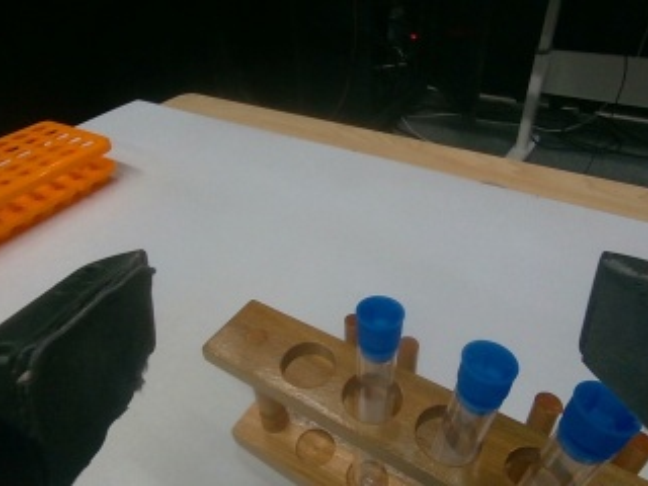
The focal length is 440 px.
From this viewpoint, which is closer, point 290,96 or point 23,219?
point 23,219

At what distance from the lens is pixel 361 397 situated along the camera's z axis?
166 mm

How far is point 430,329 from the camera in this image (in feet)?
0.981

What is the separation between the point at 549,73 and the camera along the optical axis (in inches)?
61.18

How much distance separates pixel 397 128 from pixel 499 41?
57.7 centimetres

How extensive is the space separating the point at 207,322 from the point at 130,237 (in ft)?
0.469

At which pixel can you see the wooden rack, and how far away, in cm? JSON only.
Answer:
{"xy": [258, 351], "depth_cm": 18.7}

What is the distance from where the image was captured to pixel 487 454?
0.147 metres

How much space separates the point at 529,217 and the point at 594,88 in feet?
4.749

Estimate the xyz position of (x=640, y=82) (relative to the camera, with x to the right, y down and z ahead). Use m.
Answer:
(1.037, -0.527, 1.434)

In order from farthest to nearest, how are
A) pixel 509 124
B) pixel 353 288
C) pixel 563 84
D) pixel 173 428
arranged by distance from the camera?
pixel 509 124, pixel 563 84, pixel 353 288, pixel 173 428

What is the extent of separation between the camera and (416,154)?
0.531m

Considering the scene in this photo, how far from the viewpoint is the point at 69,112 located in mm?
1237

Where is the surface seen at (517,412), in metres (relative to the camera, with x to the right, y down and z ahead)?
(0.109, 0.096, 0.249)

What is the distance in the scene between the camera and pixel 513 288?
1.060 feet

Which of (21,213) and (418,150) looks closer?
(21,213)

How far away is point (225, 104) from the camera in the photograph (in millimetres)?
703

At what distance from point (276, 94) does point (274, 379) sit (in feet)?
5.438
